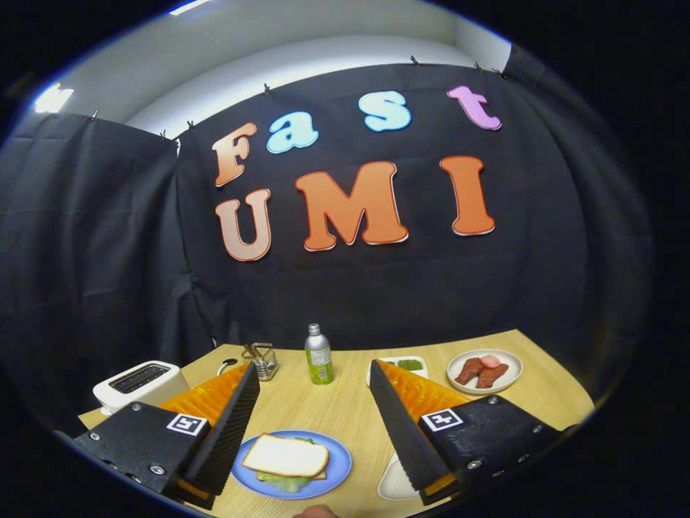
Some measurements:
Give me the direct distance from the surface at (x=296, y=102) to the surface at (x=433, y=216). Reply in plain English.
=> They're about 31.7 inches apart.
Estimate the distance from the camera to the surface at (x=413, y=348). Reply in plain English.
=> About 27.2 inches.
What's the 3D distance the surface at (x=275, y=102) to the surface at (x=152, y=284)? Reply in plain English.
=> approx 45.1 inches
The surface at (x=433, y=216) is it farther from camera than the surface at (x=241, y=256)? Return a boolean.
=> False
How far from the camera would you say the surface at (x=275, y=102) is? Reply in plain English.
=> 32.9 inches.
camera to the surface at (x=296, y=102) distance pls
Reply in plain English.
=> About 31.8 inches from the camera.
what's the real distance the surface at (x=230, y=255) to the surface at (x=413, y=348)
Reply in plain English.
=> It comes to 34.0 inches.
